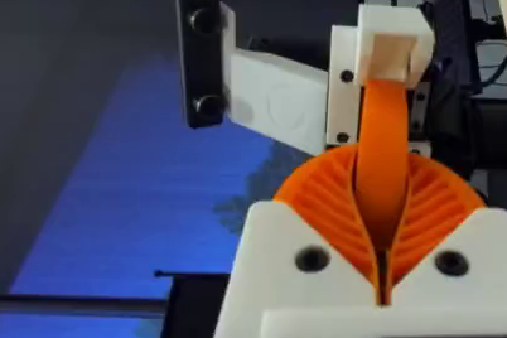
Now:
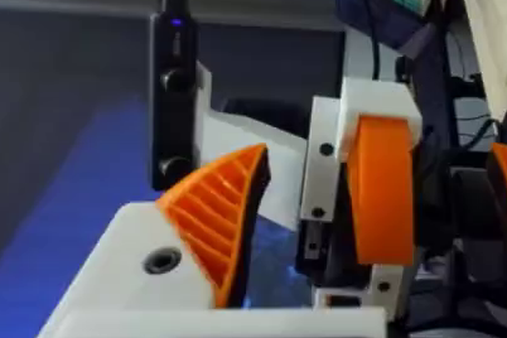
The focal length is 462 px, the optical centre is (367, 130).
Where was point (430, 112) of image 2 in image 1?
[449, 51]
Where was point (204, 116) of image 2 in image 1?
[231, 55]
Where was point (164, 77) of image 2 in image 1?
[191, 18]
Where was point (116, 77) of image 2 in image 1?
[140, 37]
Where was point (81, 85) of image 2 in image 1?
[107, 46]
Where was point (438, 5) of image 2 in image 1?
out of view
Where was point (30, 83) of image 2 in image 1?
[60, 46]
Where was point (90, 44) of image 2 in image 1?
[112, 5]
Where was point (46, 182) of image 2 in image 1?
[83, 141]
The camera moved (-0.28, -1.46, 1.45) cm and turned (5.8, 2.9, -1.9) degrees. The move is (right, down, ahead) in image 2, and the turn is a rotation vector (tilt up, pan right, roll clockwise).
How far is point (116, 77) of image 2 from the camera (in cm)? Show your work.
Same point in image 1: (140, 37)
Lens distortion: small
With the camera's turn undone = (140, 37) rotated by (-5.8, -2.9, 1.9) degrees = (117, 75)
Disparity in y = 75 − 77 = -2 px, too small to triangulate
Depth by eye ≈ 320.6 cm
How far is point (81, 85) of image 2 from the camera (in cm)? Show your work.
Same point in image 1: (107, 46)
Lens distortion: small
With the camera's turn undone = (107, 46) rotated by (-5.8, -2.9, 1.9) degrees = (82, 83)
Disparity in y = 83 − 85 = -2 px, too small to triangulate
Depth by eye ≈ 312.7 cm
